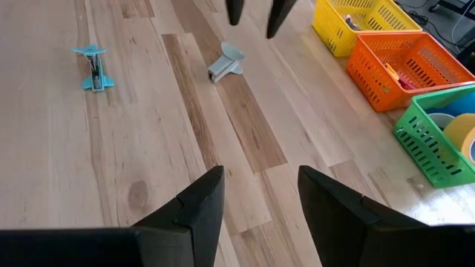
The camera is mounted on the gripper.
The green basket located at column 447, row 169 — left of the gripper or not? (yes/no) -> No.
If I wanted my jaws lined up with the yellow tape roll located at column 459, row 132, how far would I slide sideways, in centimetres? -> Compared with the fingertips, the yellow tape roll located at column 459, row 132 sits off to the side by 21.9 cm right.
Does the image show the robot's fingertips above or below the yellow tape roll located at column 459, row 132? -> The robot's fingertips appear below the yellow tape roll located at column 459, row 132 in the image.
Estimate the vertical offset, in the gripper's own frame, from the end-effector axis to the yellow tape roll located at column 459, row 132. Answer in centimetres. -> The up/down move of the end effector in its own frame that lines it up with the yellow tape roll located at column 459, row 132 is 3.2 cm down.
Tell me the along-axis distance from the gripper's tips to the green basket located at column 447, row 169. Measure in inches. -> Along where the gripper points, the separation between its tips and the green basket located at column 447, row 169 is 5.5 in.
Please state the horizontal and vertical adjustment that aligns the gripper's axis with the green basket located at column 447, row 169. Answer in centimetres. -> The alignment correction needed for the green basket located at column 447, row 169 in the gripper frame is 21.8 cm right and 7.6 cm down.
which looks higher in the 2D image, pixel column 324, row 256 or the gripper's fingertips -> The gripper's fingertips are higher in the 2D image.
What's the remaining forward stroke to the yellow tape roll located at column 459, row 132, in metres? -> Counting only the direction the gripper points, the yellow tape roll located at column 459, row 132 is ahead of the jaw tips by 0.142 m.
